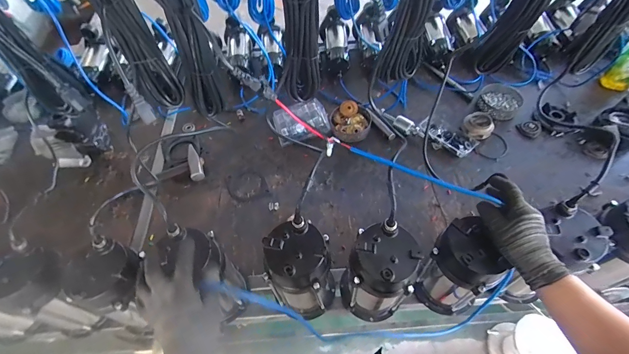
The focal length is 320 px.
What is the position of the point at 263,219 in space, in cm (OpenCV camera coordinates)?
(-14.3, 12.1, 89.4)

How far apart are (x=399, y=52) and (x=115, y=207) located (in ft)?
2.824

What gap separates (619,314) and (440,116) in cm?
77.7

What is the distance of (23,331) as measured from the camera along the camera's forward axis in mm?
710

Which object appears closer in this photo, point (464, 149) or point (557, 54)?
point (464, 149)

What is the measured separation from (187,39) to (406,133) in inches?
28.49

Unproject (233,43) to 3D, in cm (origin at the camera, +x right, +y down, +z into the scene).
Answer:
(-31.7, -52.5, 124.6)

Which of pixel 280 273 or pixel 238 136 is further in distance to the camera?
pixel 238 136

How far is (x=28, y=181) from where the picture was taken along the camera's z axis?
41.34 inches

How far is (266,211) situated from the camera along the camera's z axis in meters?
0.908

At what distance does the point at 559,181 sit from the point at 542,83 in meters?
0.475

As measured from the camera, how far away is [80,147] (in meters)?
0.966

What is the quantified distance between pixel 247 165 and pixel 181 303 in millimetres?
591

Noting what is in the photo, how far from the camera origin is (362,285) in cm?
57.2

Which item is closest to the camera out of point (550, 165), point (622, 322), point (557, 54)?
point (622, 322)

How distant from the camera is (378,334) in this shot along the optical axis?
1.376 m

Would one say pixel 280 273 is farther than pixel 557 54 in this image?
No

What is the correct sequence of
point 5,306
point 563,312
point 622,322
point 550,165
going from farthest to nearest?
point 550,165 → point 5,306 → point 563,312 → point 622,322

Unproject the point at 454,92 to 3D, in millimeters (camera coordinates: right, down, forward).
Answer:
(512, -310, 1160)

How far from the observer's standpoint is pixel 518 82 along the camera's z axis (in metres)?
1.196

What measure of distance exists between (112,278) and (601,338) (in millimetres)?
743

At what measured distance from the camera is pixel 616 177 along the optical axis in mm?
919

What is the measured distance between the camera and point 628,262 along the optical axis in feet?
1.946
